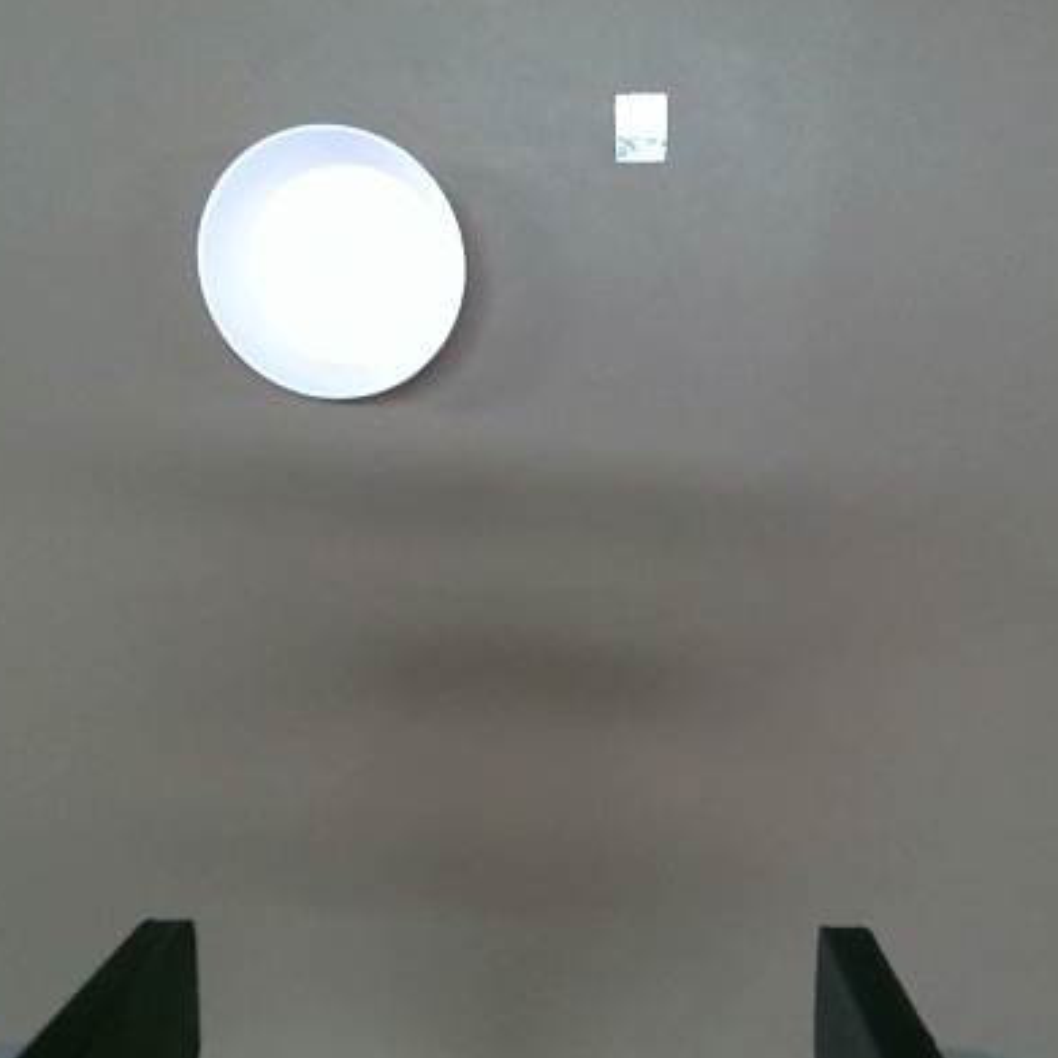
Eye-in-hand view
**Question:** depth of the white bowl @ (332, 259)
**Answer:** 51.1 centimetres

**Question:** will need to grip the white bowl @ (332, 259), how wide is it
**Answer:** 12.6 centimetres

